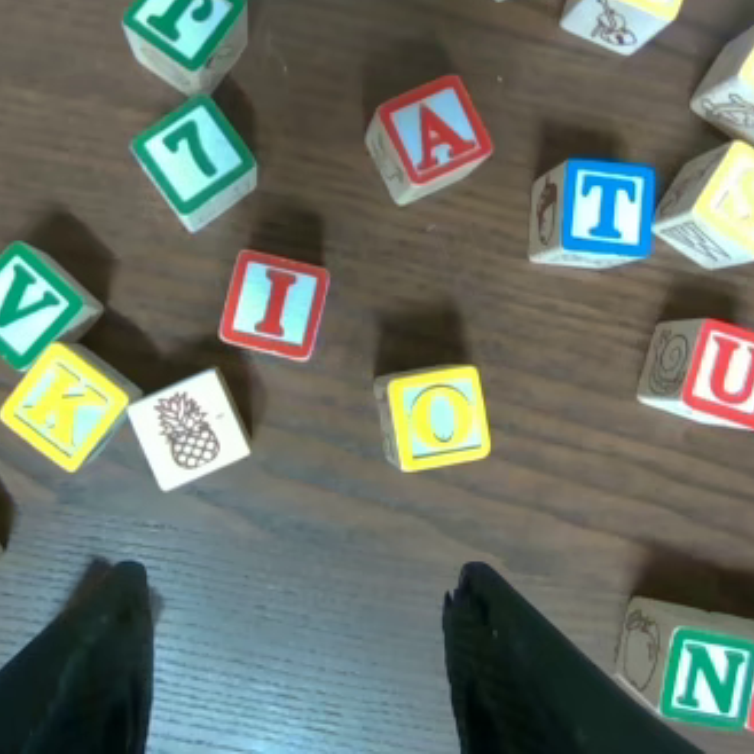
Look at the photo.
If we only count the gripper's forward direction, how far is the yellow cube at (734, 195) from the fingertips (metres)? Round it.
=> 0.17 metres
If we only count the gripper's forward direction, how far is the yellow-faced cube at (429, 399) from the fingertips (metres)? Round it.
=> 0.13 metres
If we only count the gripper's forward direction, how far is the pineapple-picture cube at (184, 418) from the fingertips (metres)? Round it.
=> 0.13 metres
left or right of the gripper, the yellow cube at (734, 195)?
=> right
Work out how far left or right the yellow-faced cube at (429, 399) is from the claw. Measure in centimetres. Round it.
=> right 4 centimetres
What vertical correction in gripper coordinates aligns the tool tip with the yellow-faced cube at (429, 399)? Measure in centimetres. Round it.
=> down 5 centimetres
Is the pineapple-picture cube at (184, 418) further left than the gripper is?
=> yes
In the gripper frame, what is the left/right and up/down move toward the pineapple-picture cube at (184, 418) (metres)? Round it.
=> left 0.03 metres, down 0.05 metres
